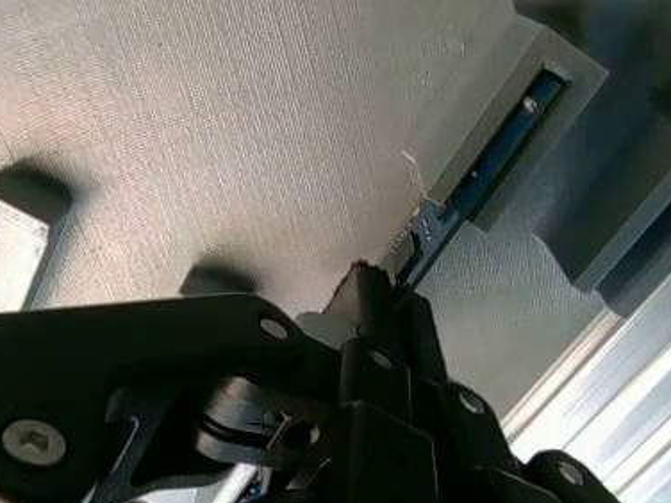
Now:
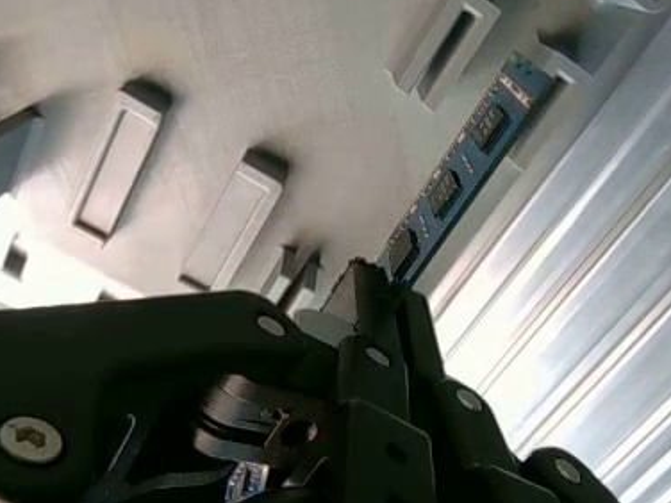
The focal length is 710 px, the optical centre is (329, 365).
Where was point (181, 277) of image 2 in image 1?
hidden
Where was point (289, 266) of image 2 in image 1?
hidden
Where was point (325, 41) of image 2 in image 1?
[308, 109]
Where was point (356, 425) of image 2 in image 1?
on the gripper
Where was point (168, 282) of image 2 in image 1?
hidden
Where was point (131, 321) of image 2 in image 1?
on the gripper
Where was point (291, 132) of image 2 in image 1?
[258, 243]
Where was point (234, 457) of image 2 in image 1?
moved
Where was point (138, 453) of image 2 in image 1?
on the gripper
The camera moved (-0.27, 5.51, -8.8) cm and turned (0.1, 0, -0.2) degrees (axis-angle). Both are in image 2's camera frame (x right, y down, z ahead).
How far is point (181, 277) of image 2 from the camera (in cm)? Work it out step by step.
In image 1: hidden, so can't triangulate
Estimated depth: about 27.4 cm
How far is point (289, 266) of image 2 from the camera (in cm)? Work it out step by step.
In image 1: hidden, so can't triangulate
Estimated depth: about 26.3 cm
